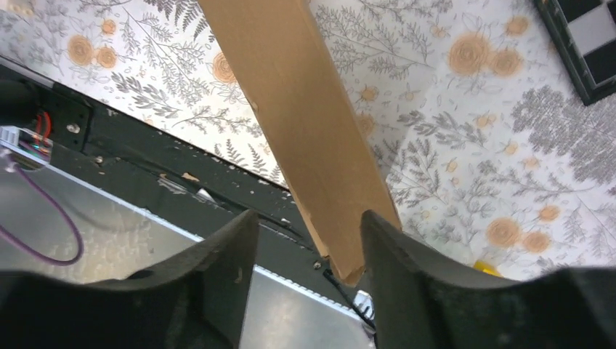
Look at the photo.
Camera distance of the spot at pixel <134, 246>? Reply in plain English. Its depth is about 0.479 meters.
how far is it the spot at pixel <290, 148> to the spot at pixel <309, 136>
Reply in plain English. Around 0.015 meters.
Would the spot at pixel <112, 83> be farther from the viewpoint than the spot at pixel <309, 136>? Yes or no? yes
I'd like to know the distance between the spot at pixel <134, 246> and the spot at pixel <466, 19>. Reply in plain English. It comes to 0.544 meters.
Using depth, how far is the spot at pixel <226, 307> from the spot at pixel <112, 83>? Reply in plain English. Roughly 0.451 meters in a straight line.
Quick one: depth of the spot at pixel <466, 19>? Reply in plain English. Depth: 0.347 meters.
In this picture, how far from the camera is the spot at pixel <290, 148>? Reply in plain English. It's 0.205 meters away.
